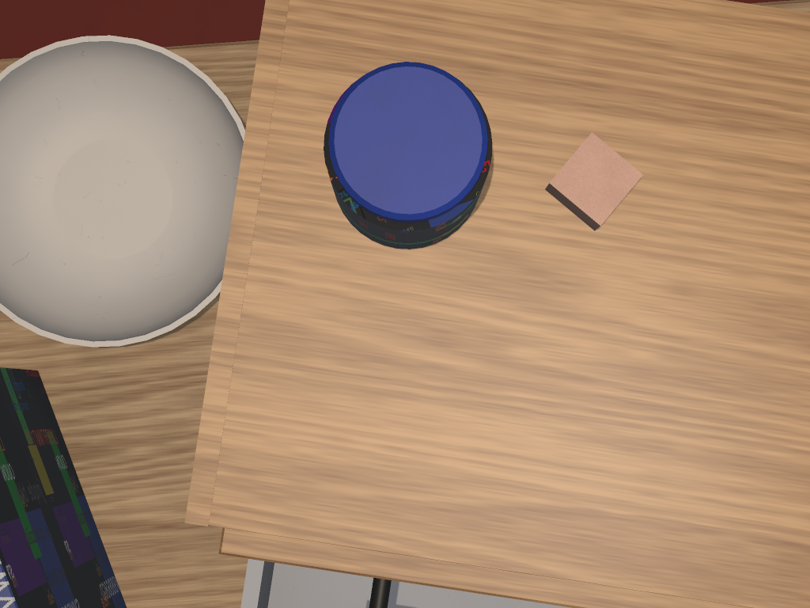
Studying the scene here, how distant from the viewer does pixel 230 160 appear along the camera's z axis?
117.8 centimetres

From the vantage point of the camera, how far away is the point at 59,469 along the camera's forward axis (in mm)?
1144

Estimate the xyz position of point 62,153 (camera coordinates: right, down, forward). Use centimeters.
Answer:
(-18.8, -8.2, 119.7)

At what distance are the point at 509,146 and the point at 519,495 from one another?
142 mm

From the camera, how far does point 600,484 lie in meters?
0.88

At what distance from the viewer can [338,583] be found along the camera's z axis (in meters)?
1.18

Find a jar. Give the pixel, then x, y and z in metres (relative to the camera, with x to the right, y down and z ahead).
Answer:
[407,154], at (0.001, -0.052, 0.766)

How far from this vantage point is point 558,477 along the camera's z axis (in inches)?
34.75

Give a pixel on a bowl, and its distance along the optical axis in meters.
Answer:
(112, 190), 1.196 meters

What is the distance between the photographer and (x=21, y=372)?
114.0 centimetres

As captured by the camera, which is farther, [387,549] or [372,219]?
[387,549]

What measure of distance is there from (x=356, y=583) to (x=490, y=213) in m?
0.35

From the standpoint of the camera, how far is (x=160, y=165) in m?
1.20

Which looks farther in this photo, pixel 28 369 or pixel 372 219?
pixel 28 369

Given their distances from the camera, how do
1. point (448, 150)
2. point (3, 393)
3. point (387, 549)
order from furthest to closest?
point (3, 393) → point (387, 549) → point (448, 150)

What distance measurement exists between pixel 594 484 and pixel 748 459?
6.3 centimetres

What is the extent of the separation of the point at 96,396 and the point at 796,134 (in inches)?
18.32

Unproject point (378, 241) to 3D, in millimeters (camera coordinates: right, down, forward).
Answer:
(-11, -25, 872)

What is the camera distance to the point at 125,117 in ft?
3.93
